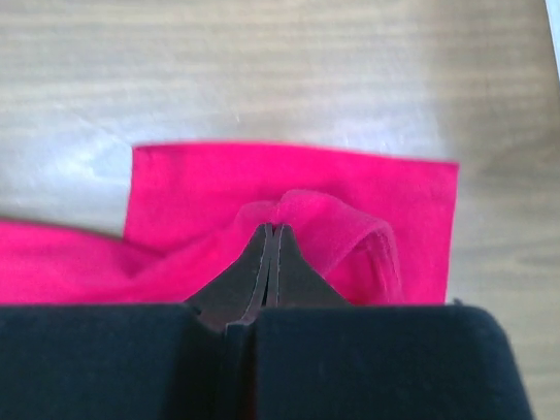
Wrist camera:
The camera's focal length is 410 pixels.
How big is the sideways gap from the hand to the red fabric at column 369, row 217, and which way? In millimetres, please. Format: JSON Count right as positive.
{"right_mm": 53}

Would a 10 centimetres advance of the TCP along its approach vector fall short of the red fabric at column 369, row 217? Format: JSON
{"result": false}

